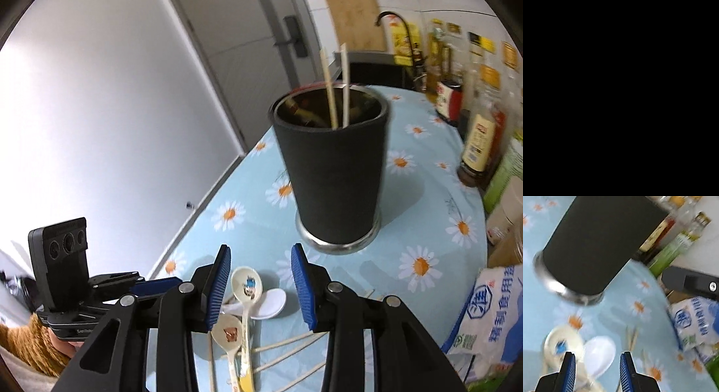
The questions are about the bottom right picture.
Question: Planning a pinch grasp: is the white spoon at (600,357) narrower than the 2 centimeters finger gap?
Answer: No

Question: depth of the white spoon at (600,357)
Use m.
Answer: 0.219 meters

